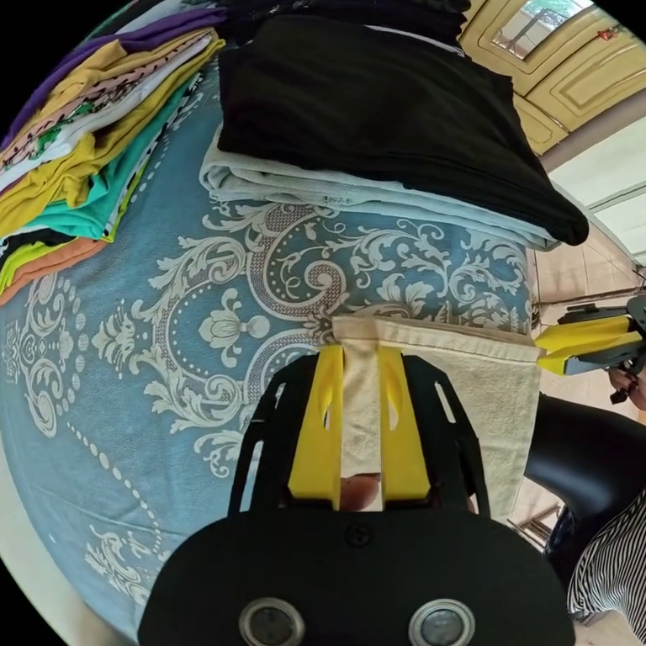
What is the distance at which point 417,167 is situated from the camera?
13.9 centimetres

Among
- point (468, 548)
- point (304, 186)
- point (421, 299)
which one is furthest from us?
point (421, 299)

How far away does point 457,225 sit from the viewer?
0.21 meters

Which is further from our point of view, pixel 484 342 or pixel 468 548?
pixel 484 342

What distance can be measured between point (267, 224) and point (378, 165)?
4.43 inches

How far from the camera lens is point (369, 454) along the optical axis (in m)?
0.18

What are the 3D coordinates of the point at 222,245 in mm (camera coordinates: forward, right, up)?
(208, -94, 73)

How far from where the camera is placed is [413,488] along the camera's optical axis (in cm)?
5.3

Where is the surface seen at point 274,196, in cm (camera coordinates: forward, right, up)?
(20.3, -4.7, 11.6)

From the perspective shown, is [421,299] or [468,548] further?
[421,299]

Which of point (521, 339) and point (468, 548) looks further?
point (521, 339)

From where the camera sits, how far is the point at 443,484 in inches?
2.05

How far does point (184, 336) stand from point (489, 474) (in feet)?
1.12

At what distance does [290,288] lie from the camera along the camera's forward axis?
20.5 cm

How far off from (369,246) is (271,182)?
10.1 centimetres

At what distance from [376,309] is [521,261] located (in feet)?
0.64

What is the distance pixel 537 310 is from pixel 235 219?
1156mm

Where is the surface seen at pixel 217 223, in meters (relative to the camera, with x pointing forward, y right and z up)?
(0.211, -0.103, 0.097)

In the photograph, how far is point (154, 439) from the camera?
0.19 meters

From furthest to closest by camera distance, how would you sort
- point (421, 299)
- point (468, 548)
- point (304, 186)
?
point (421, 299) → point (304, 186) → point (468, 548)

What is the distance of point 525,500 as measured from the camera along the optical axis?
807 mm

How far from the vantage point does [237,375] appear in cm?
19.5

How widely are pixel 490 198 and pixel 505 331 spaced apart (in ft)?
0.45
